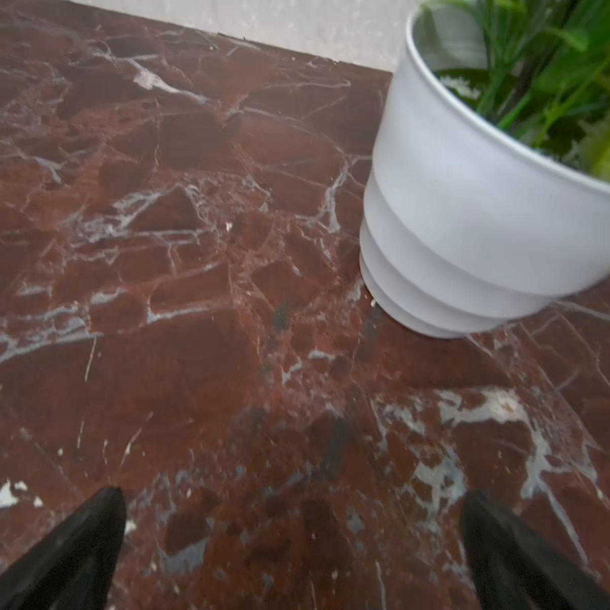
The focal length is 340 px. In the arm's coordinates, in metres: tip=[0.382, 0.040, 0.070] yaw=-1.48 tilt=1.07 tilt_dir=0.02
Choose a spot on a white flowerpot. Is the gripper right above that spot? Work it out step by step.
White flowerpot: at (491, 232)
Spot straight below the gripper: (265, 521)
Error right in the image: about 0.068 m
Error up in the image: about 0.075 m
Image right, in the arm's axes = (cos(yaw), sin(yaw)) = (cos(-1.48), sin(-1.48)) = (0.091, -0.996)
Image up, in the arm's axes = (-sin(yaw), cos(yaw)) = (0.996, 0.091)
Move = error right * image right + error up * image up = 0.068 * (0.091, -0.996) + 0.075 * (0.996, 0.091) = (0.081, -0.061) m
New position = tip + move = (0.382, 0.040) + (0.081, -0.061) = (0.463, -0.021) m
Distance to move = sqrt(0.081^2 + (-0.061)^2) = 0.101 m
Lined up (within 0.02 m)? 0.101 >= 0.02, so no
